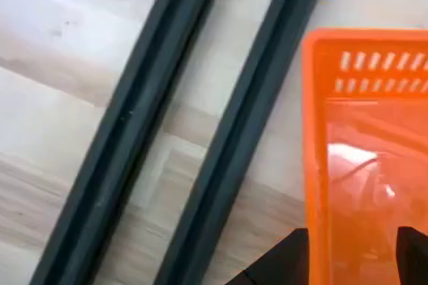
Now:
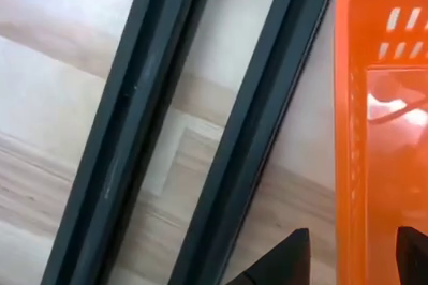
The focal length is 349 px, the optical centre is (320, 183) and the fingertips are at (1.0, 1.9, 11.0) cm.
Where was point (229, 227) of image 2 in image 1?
[210, 235]
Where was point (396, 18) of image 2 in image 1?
[347, 60]
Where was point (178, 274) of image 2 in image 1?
[161, 281]
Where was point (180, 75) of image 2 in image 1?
[170, 103]
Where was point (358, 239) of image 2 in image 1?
[323, 242]
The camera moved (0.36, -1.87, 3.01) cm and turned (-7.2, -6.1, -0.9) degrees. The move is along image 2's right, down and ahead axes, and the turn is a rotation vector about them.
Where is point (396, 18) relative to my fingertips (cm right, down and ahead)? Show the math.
Same point in image 1: (347, 60)
Lens distortion: small
Without the rotation = (347, 60) rotated by (7.2, 6.1, 0.9) degrees = (390, 7)
Disparity in y = 7 - 18 = -11 px
Pixels from centre = 7 - 183 = -176 px
Depth = (focal length × move down - pixels from centre × move ahead) / disparity = (349 × (-1.87) - (-176) × 3.01) / (-11) = (-652.63 - (-529.76)) / (-11) = -122.87 / (-11) = 11.2 cm
Right of the camera = (x - centre x) × depth / focal length = (396 - 320) × 11.2 / 349 = 2.4 cm
Down from the camera = (y - centre y) × depth / focal length = (18 - 183) × 11.2 / 349 = -5.3 cm
Offset = (right, down, depth) - fingertips = (2.4, -5.3, 11.2) - (1.0, 1.9, 11.0) = (1.4, -7.2, 0.2) cm
Between the fingers? no
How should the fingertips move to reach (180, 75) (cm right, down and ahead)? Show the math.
Same point in image 1: (170, 103)
Lens distortion: small
Without the rotation = (170, 103) rotated by (7.2, 6.1, 0.9) degrees = (209, 57)
Disparity in x = 209 - 180 = 29 px
Pixels from centre = 209 - 320 = -111 px
Depth = (focal length × move right - pixels from centre × move ahead) / disparity = (349 × 0.36 - (-111) × 3.01) / 29 = (125.64 - (-334.11)) / 29 = 459.75 / 29 = 15.9 cm
Right of the camera = (x - centre x) × depth / focal length = (180 - 320) × 15.9 / 349 = -6.4 cm
Down from the camera = (y - centre y) × depth / focal length = (75 - 183) × 15.9 / 349 = -4.9 cm
Offset = (right, down, depth) - fingertips = (-6.4, -4.9, 15.9) - (1.0, 1.9, 11.0) = (-7.4, -6.8, 4.9) cm
Between the fingers? no
